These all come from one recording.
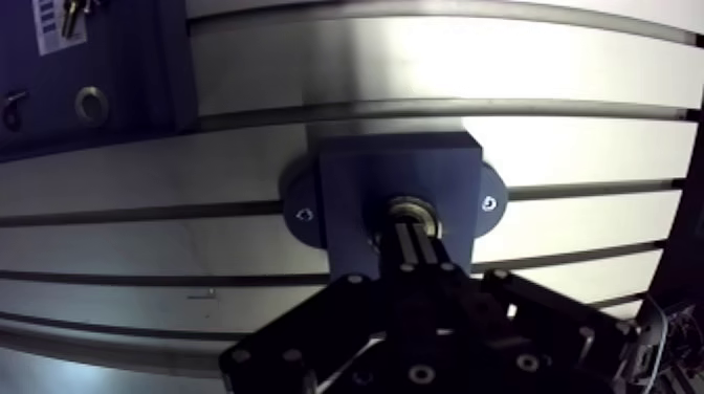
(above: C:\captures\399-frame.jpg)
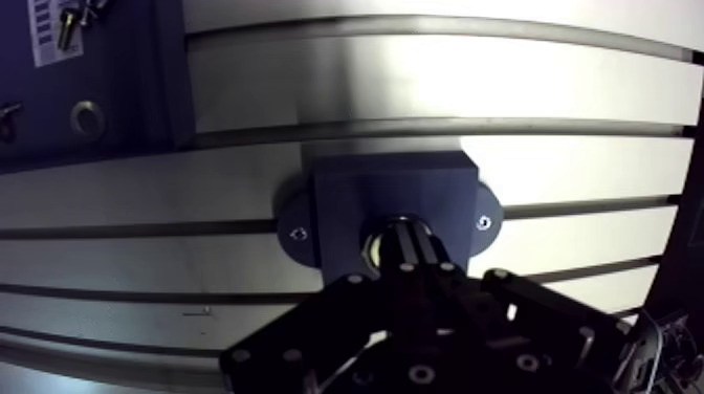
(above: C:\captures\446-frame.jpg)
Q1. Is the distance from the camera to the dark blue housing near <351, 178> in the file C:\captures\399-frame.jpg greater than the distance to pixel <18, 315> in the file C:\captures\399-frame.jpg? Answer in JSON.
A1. {"estimate": false}

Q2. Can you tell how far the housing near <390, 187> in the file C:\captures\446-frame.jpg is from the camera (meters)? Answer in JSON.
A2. {"estimate_m": 0.176}

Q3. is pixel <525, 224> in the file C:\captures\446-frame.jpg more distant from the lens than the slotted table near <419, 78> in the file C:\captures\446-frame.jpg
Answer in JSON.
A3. {"estimate": true}

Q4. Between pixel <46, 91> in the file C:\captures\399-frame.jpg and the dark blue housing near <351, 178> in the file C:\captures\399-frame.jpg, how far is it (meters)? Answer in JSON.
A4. {"estimate_m": 0.176}

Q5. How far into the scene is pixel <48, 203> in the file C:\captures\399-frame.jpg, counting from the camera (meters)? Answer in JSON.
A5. {"estimate_m": 0.216}

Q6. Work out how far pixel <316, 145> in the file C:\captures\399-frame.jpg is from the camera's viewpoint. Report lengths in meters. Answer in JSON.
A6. {"estimate_m": 0.199}

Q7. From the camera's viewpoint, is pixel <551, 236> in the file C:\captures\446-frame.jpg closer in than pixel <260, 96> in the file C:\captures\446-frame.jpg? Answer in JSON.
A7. {"estimate": false}

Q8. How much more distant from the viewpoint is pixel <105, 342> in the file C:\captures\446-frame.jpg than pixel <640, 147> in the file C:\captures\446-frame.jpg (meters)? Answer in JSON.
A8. {"estimate_m": 0.068}

